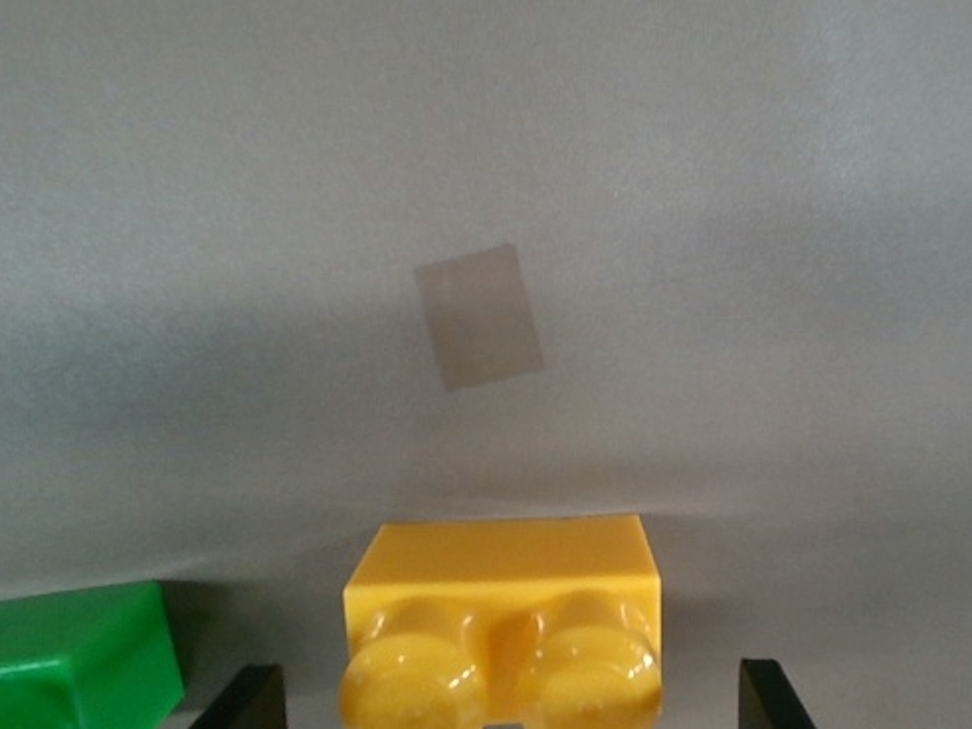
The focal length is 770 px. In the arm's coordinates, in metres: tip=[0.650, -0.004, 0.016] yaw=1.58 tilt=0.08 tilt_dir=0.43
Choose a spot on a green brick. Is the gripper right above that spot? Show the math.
Green brick: at (34, 716)
Where the gripper would land: (516, 677)
Gap right in the picture ≈ -0.089 m
Gap up in the picture ≈ 0.007 m (measured in the arm's xy plane; from this camera angle, the point appears below the landing spot)
Picture right, in the arm's axes = (cos(yaw), sin(yaw)) = (cos(1.58), sin(1.58)) = (-0.009, 1.000)
Picture up, in the arm's axes = (-sin(yaw), cos(yaw)) = (-1.000, -0.009)
Move = gap right × picture right + gap up × picture up = -0.089 × (-0.009, 1.000) + 0.007 × (-1.000, -0.009) = (-0.006, -0.089) m
New position = tip + move = (0.650, -0.004) + (-0.006, -0.089) = (0.644, -0.093) m
Length of the move = √((-0.006)² + (-0.089)²) = 0.089 m
Lined up (within 0.02 m)? 0.089 ≥ 0.02, so no
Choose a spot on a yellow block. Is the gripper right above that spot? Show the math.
Yellow block: at (503, 640)
Where the gripper would land: (516, 677)
Gap right in the picture ≈ -0.002 m
Gap up in the picture ≈ 0.015 m
Picture right, in the arm's axes = (cos(yaw), sin(yaw)) = (cos(1.58), sin(1.58)) = (-0.009, 1.000)
Picture up, in the arm's axes = (-sin(yaw), cos(yaw)) = (-1.000, -0.009)
Move = gap right × picture right + gap up × picture up = -0.002 × (-0.009, 1.000) + 0.015 × (-1.000, -0.009) = (-0.015, -0.002) m
New position = tip + move = (0.650, -0.004) + (-0.015, -0.002) = (0.635, -0.006) m
Length of the move = √((-0.015)² + (-0.002)²) = 0.015 m
Lined up (within 0.02 m)? 0.015 < 0.02, so yes
